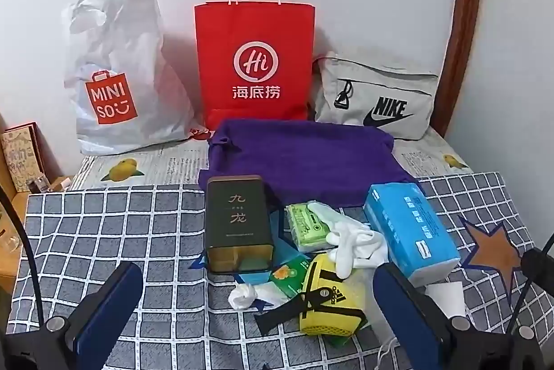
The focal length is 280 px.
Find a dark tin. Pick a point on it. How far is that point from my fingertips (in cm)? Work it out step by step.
Where the fingertips would meet: pixel (257, 257), depth ~ 13.1 cm
Dark tin: pixel (236, 228), depth ~ 31.6 cm
Forward = object depth - fingertip depth = 31.6 - 13.1 = 18.5 cm
Right of the fingertips ~ -2.5 cm
Down from the fingertips ~ 1.4 cm
Straight-line distance = sqrt(forward**2 + right**2 + down**2) = sqrt(18.5**2 + (-2.5)**2 + 1.4**2) = 18.7 cm
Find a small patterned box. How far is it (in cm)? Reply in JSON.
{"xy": [21, 153], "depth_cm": 61.5}
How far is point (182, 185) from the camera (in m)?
0.43
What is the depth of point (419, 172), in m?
0.52
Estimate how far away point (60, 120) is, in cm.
63.4
